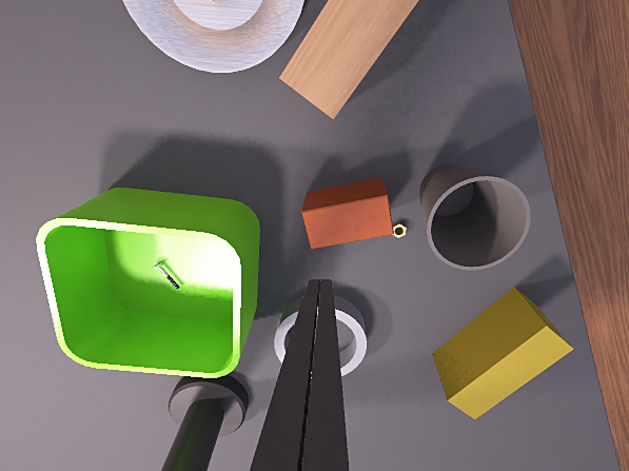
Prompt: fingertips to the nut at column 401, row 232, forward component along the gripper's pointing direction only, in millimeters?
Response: ~177 mm.

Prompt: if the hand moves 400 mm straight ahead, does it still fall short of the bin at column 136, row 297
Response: No.

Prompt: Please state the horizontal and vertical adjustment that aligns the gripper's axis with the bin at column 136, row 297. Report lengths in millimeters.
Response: 206 mm to the left, 133 mm down.

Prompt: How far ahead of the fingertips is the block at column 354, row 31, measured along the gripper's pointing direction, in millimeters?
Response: ~132 mm.

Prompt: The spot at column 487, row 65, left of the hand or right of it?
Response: Right.

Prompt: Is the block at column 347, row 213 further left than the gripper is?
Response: No.

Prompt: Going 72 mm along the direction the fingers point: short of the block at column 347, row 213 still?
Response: Yes.

